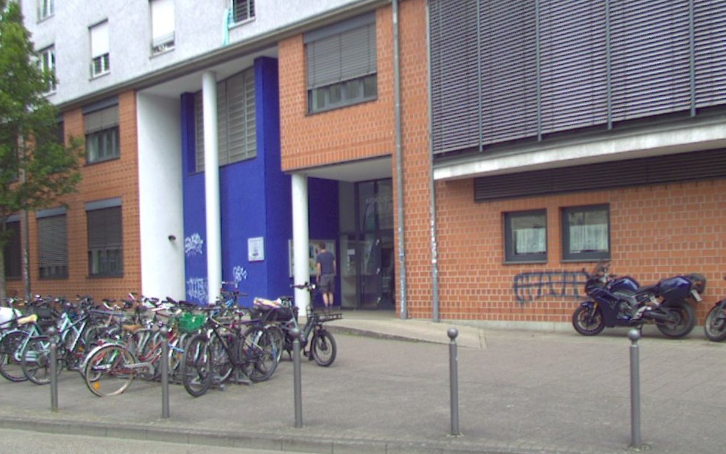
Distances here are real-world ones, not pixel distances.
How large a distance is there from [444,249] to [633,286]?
4426mm

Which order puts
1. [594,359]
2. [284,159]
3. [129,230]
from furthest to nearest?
[129,230], [284,159], [594,359]

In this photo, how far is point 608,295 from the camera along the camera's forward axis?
499 inches

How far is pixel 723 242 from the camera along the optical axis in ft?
40.6

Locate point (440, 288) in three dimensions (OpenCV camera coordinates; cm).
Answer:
(164, 128, 1601)

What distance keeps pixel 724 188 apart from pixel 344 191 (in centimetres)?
1170

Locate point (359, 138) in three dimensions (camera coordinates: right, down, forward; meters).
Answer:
(-0.09, -1.99, 17.60)

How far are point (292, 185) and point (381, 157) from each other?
4277 mm

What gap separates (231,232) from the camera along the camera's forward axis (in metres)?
21.7

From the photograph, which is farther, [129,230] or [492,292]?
[129,230]

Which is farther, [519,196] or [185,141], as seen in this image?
[185,141]

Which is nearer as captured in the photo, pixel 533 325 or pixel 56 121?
pixel 533 325

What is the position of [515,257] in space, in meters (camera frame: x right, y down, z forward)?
(3.03, 0.60, 15.03)

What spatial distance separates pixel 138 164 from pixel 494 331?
14005 millimetres

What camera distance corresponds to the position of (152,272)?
24.0 m

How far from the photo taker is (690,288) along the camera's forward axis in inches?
465

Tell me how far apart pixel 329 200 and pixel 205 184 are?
12.3 ft

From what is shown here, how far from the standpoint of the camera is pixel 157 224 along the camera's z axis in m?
24.3

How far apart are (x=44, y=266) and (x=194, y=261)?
7667 millimetres

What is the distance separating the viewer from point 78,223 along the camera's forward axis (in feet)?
85.5

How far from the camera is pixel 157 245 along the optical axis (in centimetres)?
2427

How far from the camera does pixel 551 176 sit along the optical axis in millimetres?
14442

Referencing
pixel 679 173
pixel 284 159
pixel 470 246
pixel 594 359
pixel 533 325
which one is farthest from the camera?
pixel 284 159
